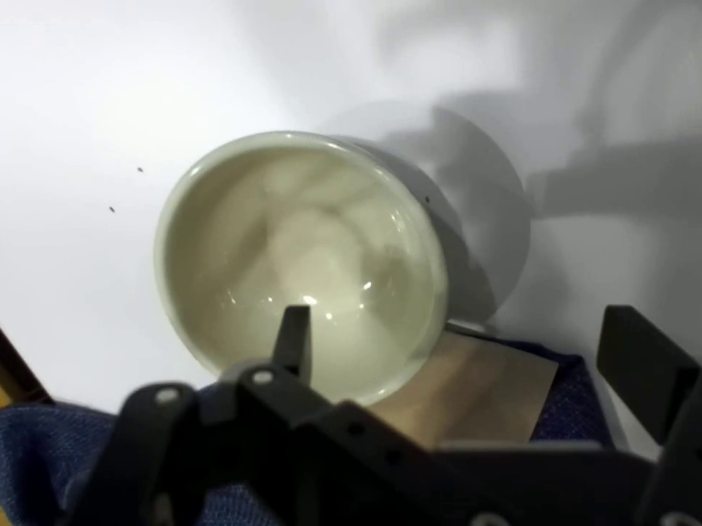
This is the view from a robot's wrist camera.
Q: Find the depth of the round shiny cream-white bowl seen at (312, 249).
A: approx. 26.9 cm
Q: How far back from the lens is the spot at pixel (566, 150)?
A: approx. 24.6 cm
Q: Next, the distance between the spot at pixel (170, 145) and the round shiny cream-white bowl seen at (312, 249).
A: approx. 9.2 cm
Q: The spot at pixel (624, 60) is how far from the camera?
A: approx. 22.8 cm
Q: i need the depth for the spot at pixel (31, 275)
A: approx. 32.5 cm
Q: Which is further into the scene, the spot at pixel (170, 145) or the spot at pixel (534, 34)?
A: the spot at pixel (170, 145)
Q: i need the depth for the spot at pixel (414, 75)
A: approx. 24.5 cm
